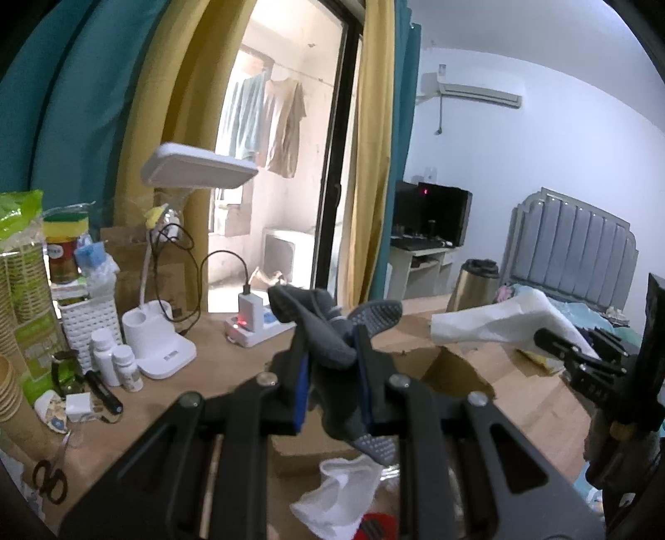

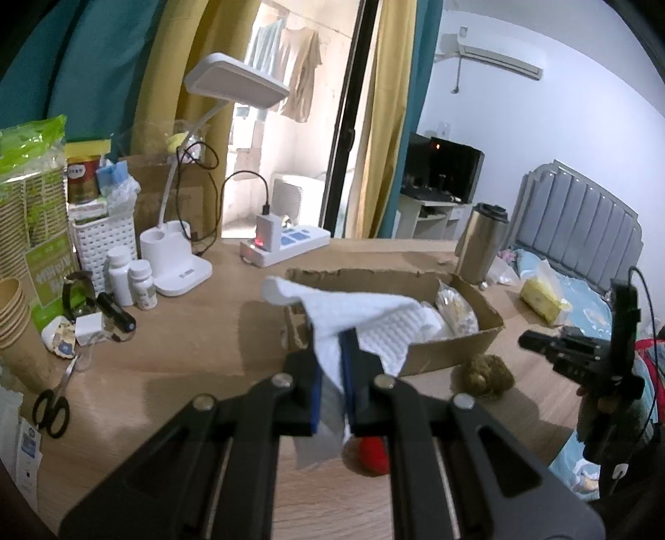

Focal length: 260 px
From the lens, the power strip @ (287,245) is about 45.8 cm away.
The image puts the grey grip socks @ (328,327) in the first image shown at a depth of 11.8 cm.
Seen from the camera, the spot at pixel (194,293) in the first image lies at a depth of 46.2 cm.
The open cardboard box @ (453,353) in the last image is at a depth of 25.5 cm.
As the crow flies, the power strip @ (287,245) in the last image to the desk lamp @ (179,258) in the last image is 19.4 cm.
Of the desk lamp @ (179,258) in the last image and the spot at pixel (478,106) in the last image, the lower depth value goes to the desk lamp @ (179,258) in the last image.
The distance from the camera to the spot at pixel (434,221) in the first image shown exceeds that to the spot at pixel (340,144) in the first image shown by 62.1 cm.
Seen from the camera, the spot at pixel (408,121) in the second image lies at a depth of 107.4 cm.
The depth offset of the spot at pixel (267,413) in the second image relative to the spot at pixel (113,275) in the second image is -17.8 cm.
